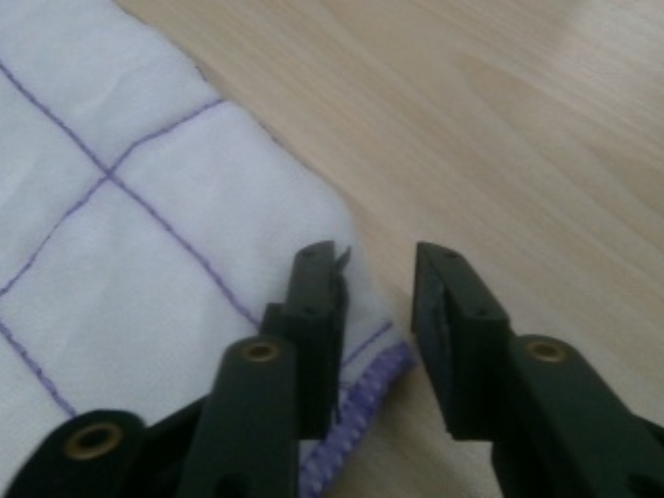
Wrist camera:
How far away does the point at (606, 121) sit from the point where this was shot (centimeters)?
14.2 cm
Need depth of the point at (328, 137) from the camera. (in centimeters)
14.2 cm
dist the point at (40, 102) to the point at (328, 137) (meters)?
0.087 m
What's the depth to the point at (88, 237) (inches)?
4.1 in
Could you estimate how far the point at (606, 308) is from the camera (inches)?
4.6 in
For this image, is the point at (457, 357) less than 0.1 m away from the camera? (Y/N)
Y
